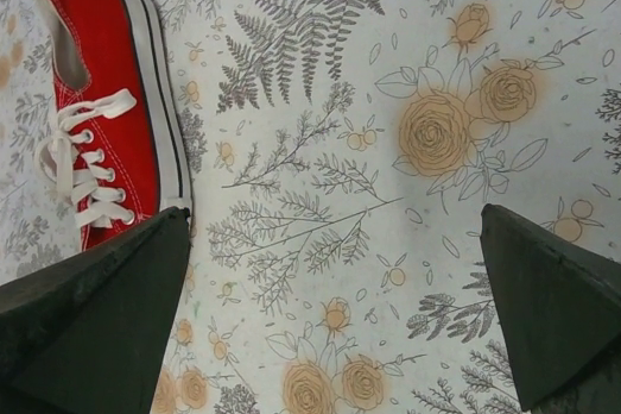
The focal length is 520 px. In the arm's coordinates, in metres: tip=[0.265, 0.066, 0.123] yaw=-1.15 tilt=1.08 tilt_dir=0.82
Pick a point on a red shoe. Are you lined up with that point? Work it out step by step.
Red shoe: at (111, 155)
Where the gripper would land, going straight down: (485, 207)
Offset right in the image ≈ -0.242 m
Offset up in the image ≈ 0.033 m
Image right, in the arm's axes = (cos(yaw), sin(yaw)) = (cos(-1.15), sin(-1.15)) = (0.408, -0.913)
Image up, in the arm's axes = (-sin(yaw), cos(yaw)) = (0.913, 0.408)
Move = offset right × image right + offset up × image up = -0.242 × (0.408, -0.913) + 0.033 × (0.913, 0.408) = (-0.069, 0.234) m
New position = tip + move = (0.265, 0.066) + (-0.069, 0.234) = (0.196, 0.300) m
Distance to move = √((-0.069)² + 0.234²) = 0.244 m
Lined up (within 0.02 m)? 0.244 ≥ 0.02, so no
